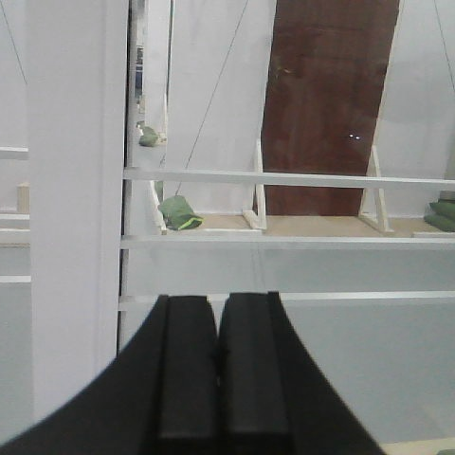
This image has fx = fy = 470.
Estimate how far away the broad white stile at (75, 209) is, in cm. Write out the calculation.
Physical span ≈ 7.8 cm
Opposite edges: (30, 209), (120, 209)
Apparent span = 120 − 30 = 90 px
Distance from the camera = focal length × physical span ÷ apparent span = 470 × 7.8 ÷ 90 = 40.7 cm
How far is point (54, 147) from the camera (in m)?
0.405
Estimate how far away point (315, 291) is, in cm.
51.7
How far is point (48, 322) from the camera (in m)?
0.452
